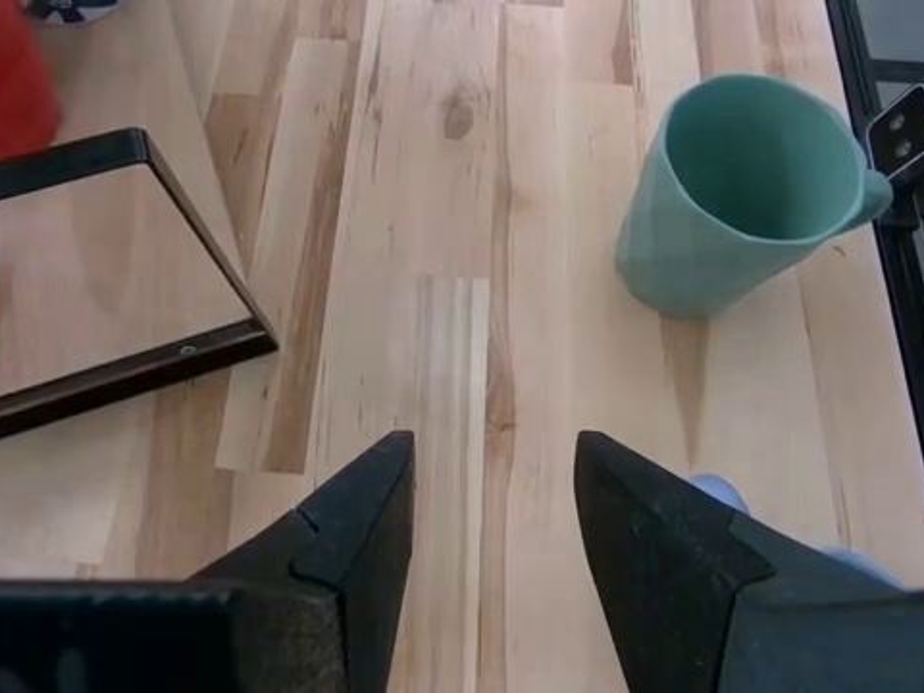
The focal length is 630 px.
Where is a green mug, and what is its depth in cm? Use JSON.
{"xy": [761, 183], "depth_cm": 31.7}
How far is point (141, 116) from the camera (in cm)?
32.3
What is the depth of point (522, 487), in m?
0.31
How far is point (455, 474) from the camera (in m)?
0.31
